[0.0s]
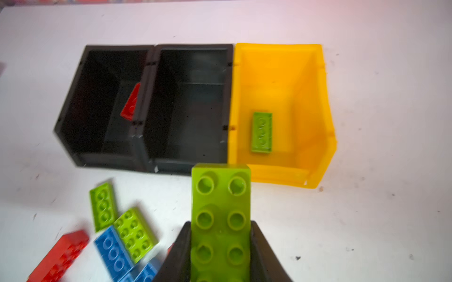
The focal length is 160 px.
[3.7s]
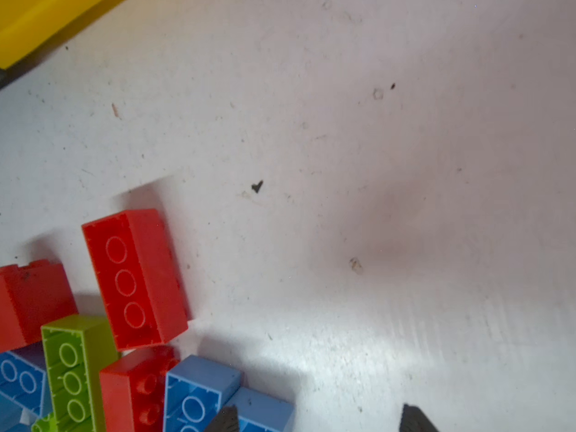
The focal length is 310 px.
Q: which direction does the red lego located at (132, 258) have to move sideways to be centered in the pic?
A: right
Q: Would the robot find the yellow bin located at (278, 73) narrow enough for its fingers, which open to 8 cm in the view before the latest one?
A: no
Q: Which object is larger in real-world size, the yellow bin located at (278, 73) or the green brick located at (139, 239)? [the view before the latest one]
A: the yellow bin
